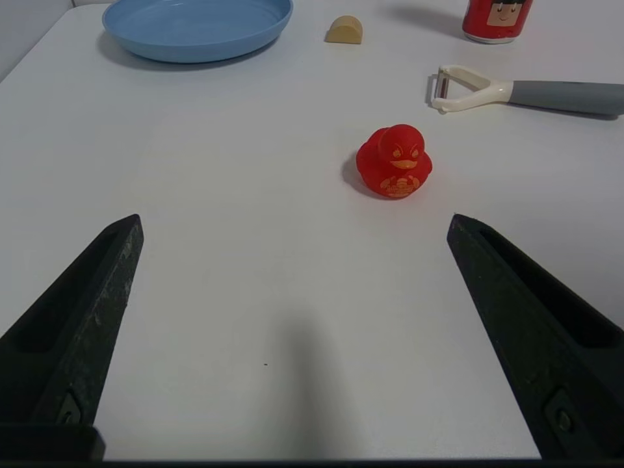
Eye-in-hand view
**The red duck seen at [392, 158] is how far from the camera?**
0.238 meters

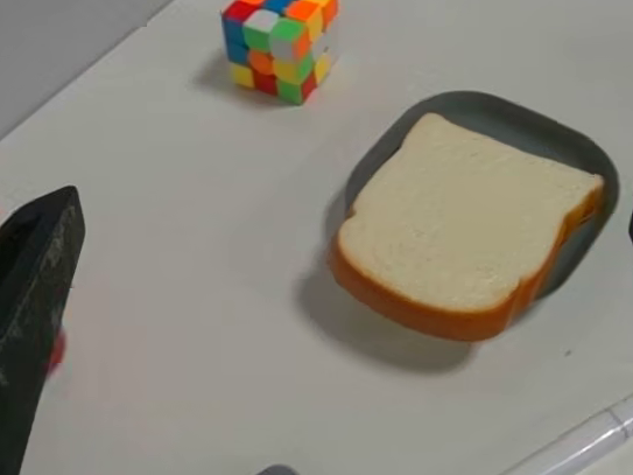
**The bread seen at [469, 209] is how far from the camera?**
0.382 meters

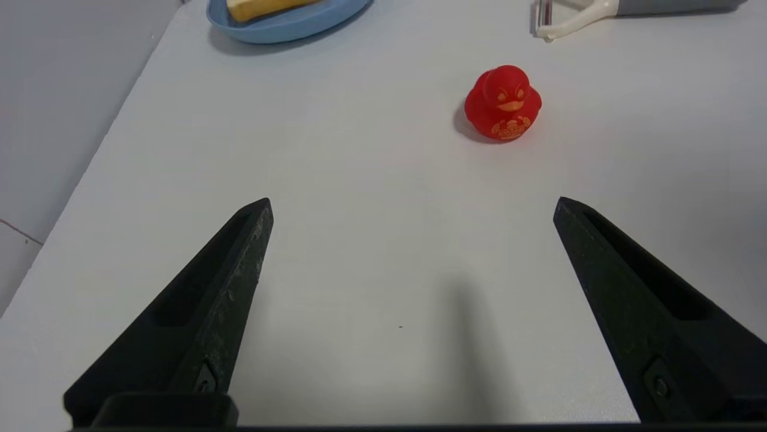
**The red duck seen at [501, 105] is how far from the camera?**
0.220 meters

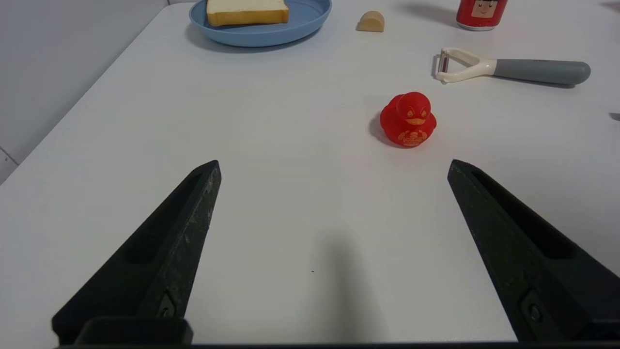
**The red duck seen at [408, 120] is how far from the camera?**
0.238 meters

